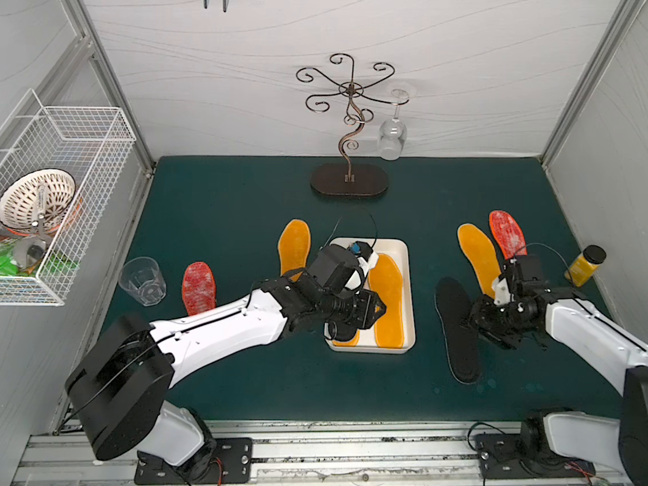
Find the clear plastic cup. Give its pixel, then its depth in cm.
(141, 277), 95.7 cm
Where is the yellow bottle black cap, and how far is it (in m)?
(583, 266), 0.932 m
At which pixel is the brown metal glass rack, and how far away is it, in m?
(331, 181), 1.176 m
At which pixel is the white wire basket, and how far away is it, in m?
(19, 224), 0.654 m
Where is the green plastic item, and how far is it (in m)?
(0, 253), 0.562 m
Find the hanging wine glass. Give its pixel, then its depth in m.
(395, 135), 0.996 m
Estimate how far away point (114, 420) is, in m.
0.42
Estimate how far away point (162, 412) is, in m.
0.53
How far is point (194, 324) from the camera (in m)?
0.49
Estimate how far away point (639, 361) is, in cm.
47.7
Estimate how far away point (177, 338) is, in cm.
47.0
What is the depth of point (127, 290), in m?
0.91
